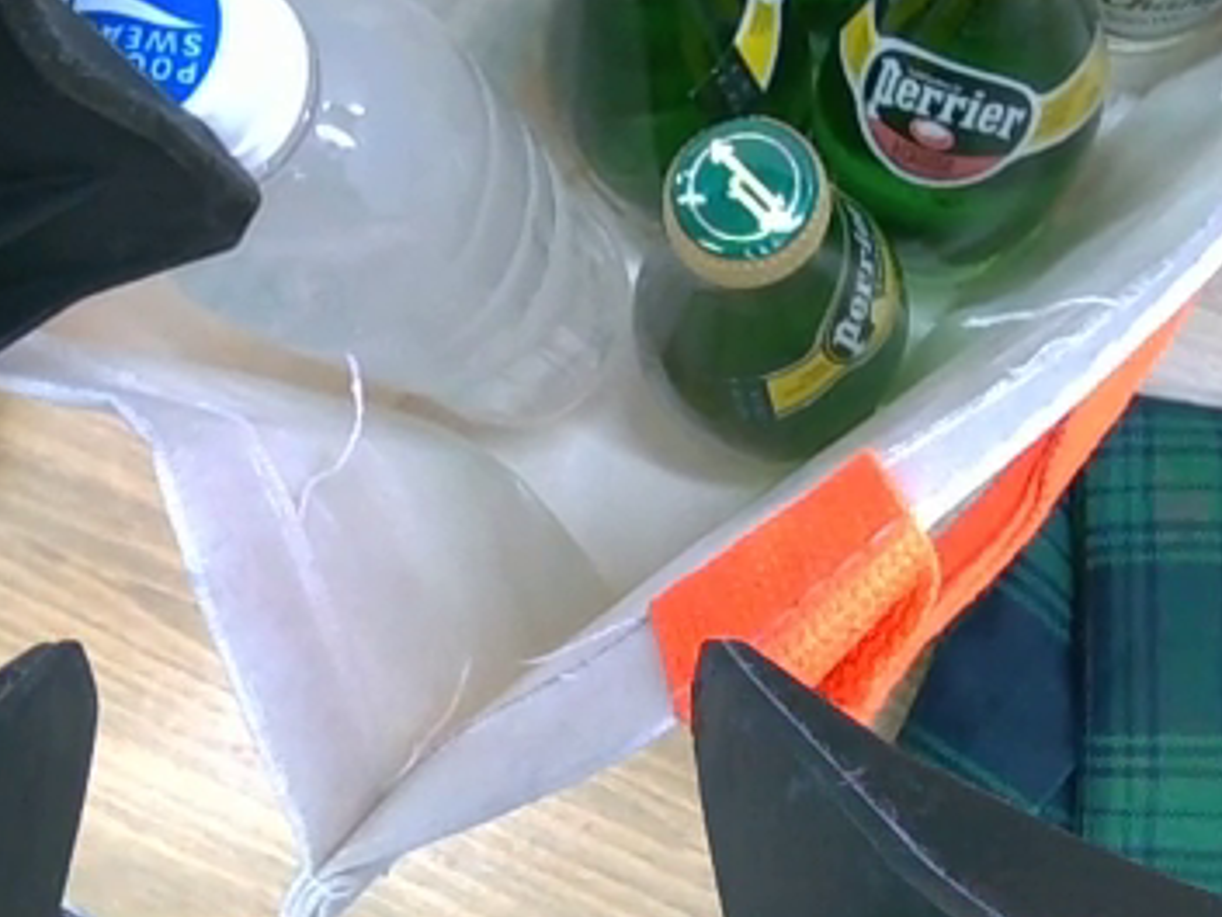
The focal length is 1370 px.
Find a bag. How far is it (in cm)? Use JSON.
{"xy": [456, 626], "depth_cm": 25.6}
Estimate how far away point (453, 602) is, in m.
0.258
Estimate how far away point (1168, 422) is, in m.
0.359
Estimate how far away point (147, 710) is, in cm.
46.3
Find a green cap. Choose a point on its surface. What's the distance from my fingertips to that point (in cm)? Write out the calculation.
Where the fingertips would meet: at (384, 677), depth ≈ 14.9 cm
Green cap: at (751, 192), depth ≈ 23.2 cm
Forward = object depth - fingertip depth = 23.2 - 14.9 = 8.3 cm
Right of the fingertips ≈ 5.9 cm
Down from the fingertips ≈ -7.1 cm
Straight-line distance = √(forward² + right² + down²) = √(8.3² + 5.9² + (-7.1)²) = 12.4 cm
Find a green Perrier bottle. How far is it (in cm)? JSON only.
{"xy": [966, 81], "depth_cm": 27.4}
